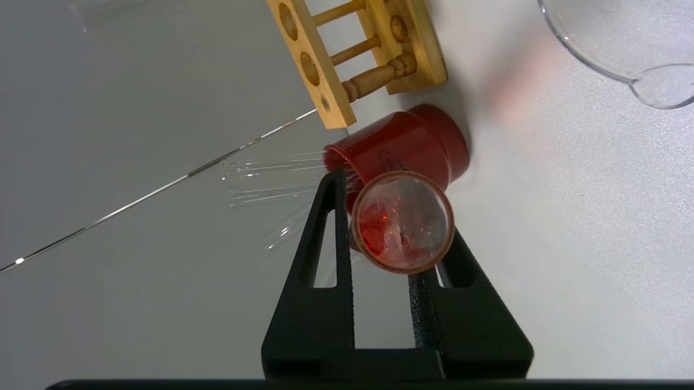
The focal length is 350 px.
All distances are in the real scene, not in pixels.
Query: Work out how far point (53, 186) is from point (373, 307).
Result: around 42.4 centimeters
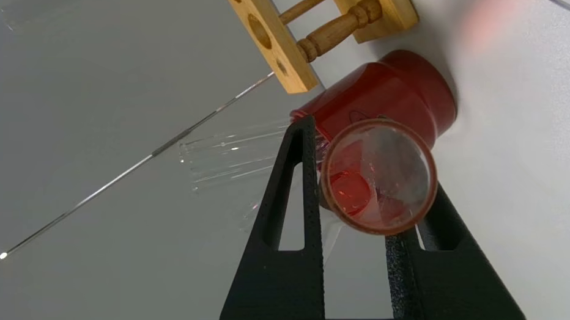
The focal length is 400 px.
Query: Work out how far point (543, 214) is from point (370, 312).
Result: around 33.1 centimeters
